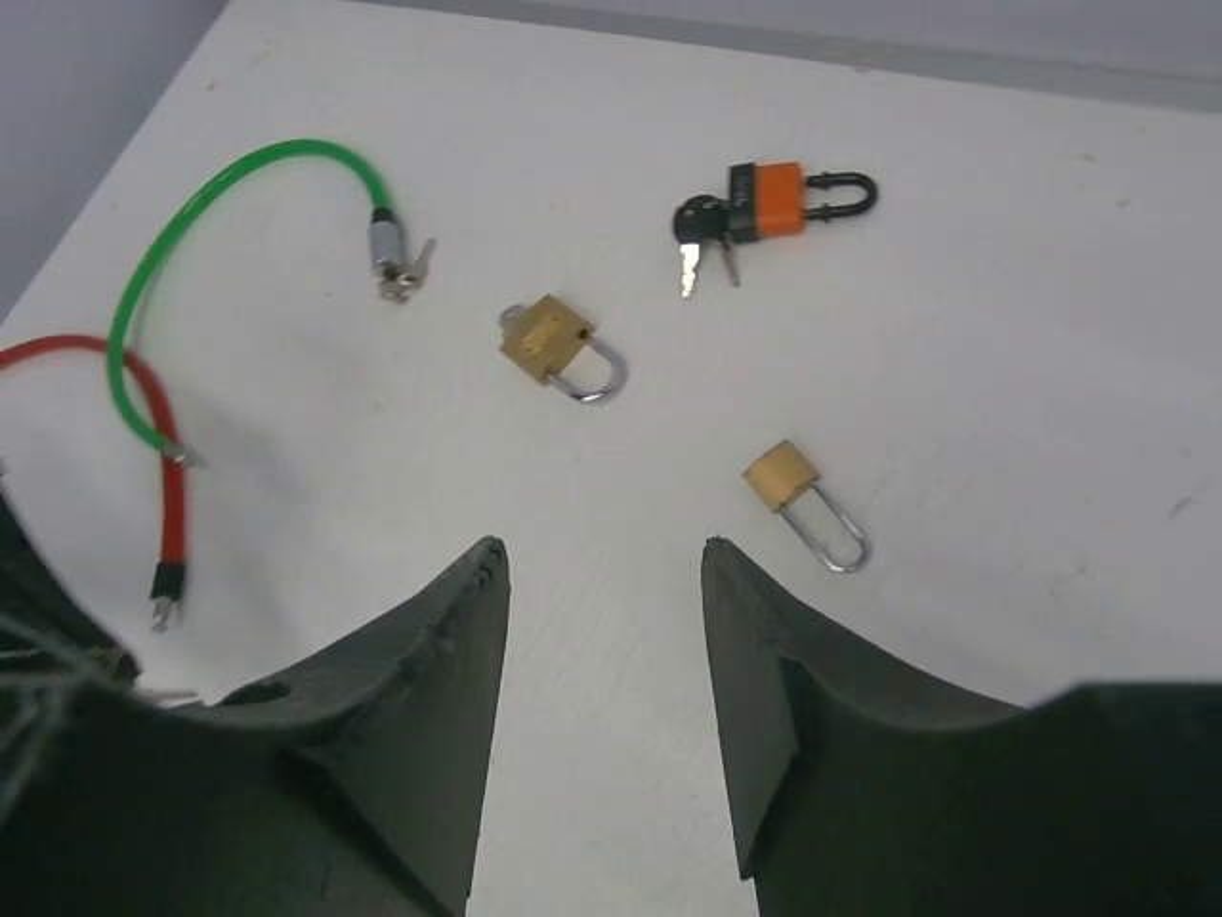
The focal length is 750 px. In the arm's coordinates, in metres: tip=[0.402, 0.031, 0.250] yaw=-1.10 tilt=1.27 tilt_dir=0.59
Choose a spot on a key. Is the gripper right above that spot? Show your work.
Key: at (701, 220)
Spot straight below the gripper: (785, 669)
Error right in the picture ≈ -0.025 m
Error up in the picture ≈ 0.255 m
Picture right, in the arm's axes = (cos(yaw), sin(yaw)) = (cos(-1.10), sin(-1.10)) = (0.454, -0.891)
Picture up, in the arm's axes = (-sin(yaw), cos(yaw)) = (0.891, 0.454)
Move = error right × picture right + error up × picture up = -0.025 × (0.454, -0.891) + 0.255 × (0.891, 0.454) = (0.216, 0.138) m
New position = tip + move = (0.402, 0.031) + (0.216, 0.138) = (0.618, 0.169) m
Length of the move = √(0.216² + 0.138²) = 0.256 m
Lined up (within 0.02 m)? 0.256 ≥ 0.02, so no
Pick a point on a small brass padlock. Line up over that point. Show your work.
Small brass padlock: at (545, 335)
Spot straight below the gripper: (785, 669)
Error right in the picture ≈ -0.128 m
Error up in the picture ≈ 0.201 m
Picture right, in the arm's axes = (cos(yaw), sin(yaw)) = (cos(-1.10), sin(-1.10)) = (0.454, -0.891)
Picture up, in the arm's axes = (-sin(yaw), cos(yaw)) = (0.891, 0.454)
Move = error right × picture right + error up × picture up = -0.128 × (0.454, -0.891) + 0.201 × (0.891, 0.454) = (0.121, 0.205) m
New position = tip + move = (0.402, 0.031) + (0.121, 0.205) = (0.523, 0.236) m
Length of the move = √(0.121² + 0.205²) = 0.238 m
Lined up to begin with (within 0.02 m)? 0.238 ≥ 0.02, so no
